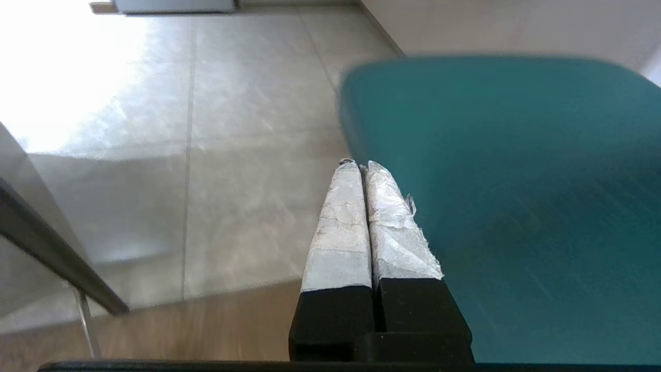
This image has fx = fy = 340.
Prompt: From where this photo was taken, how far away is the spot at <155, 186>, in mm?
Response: Roughly 1022 mm

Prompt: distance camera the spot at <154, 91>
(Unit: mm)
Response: Roughly 1334 mm

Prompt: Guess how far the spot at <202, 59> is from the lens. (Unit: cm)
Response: Roughly 152.4 cm

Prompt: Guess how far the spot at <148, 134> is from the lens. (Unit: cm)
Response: Roughly 116.9 cm

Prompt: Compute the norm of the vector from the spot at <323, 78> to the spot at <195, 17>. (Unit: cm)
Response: Roughly 85.5 cm

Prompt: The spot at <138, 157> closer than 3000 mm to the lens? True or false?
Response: True

